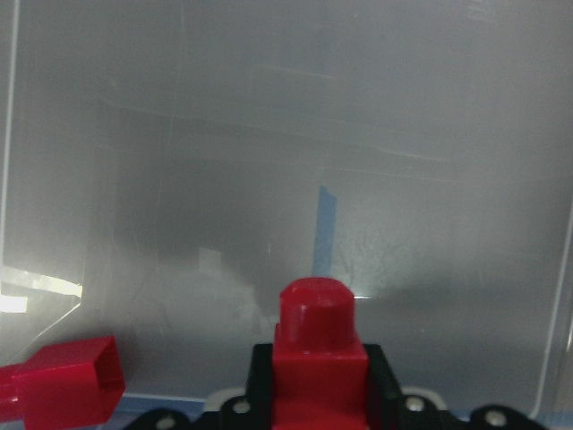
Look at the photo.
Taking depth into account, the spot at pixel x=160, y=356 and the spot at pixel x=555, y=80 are 27 cm apart.
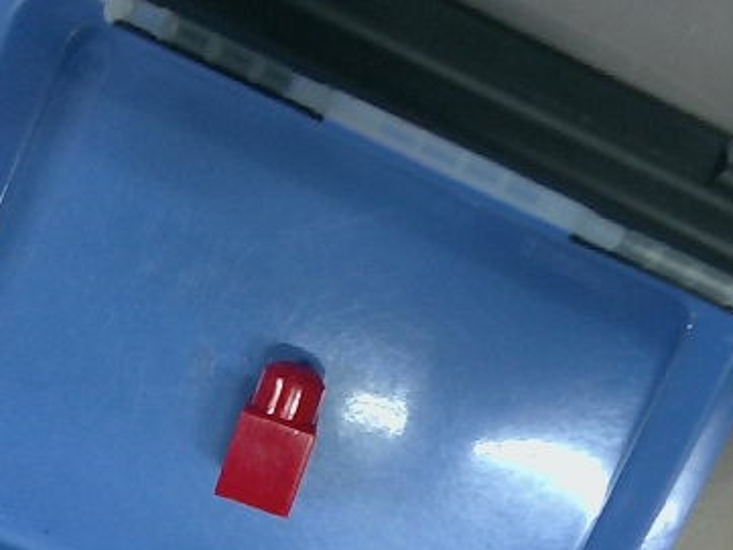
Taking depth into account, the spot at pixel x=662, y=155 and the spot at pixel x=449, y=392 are 20 cm apart.
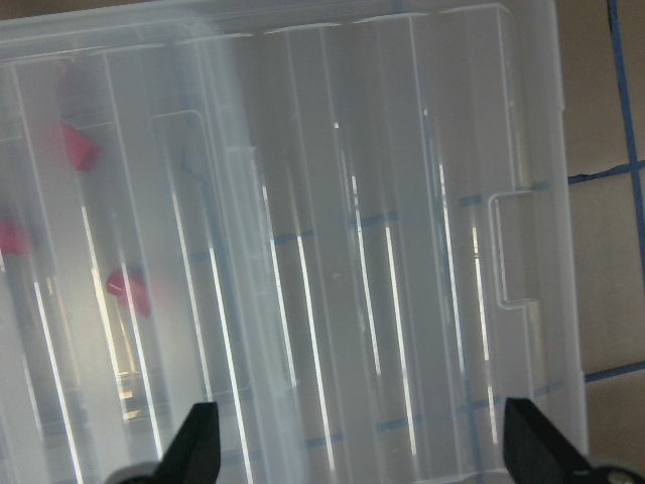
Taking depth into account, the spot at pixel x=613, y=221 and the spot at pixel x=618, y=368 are 18 cm apart.
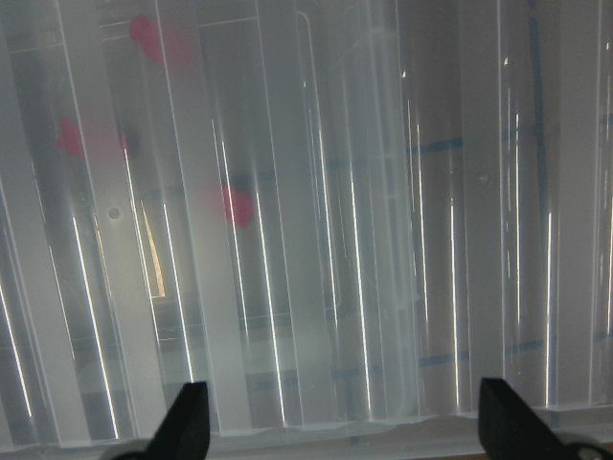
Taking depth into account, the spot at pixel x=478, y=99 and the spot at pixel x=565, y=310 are 16 cm apart.
